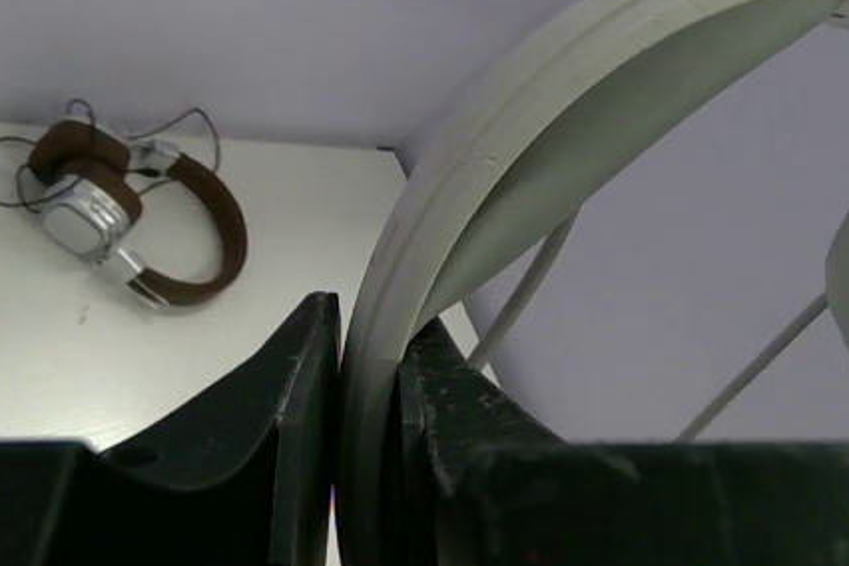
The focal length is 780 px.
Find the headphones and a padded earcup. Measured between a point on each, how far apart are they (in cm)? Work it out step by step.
Headphones: pixel (88, 208), depth ≈ 60.0 cm
Padded earcup: pixel (70, 138), depth ≈ 61.7 cm
Offset across the image ≈ 6.0 cm
Depth offset = 61.7 - 60.0 = 1.7 cm
Distance = √(offset across the image² + depth offset²) = √(6.0² + 1.7²) = 6.2 cm
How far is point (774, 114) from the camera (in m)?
0.69
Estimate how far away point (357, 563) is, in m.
0.11
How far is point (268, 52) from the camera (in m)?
0.74
